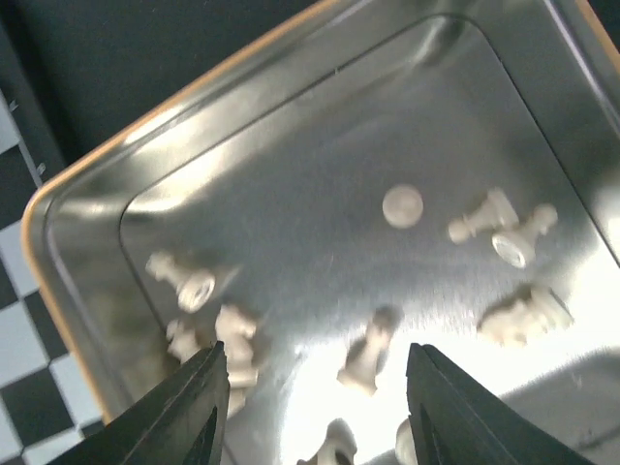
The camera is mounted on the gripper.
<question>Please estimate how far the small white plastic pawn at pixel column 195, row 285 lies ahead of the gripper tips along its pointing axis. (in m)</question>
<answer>~0.059 m.</answer>
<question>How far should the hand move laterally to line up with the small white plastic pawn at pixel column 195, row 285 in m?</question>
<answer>0.050 m left.</answer>
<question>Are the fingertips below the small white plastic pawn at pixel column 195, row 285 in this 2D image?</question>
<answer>Yes.</answer>
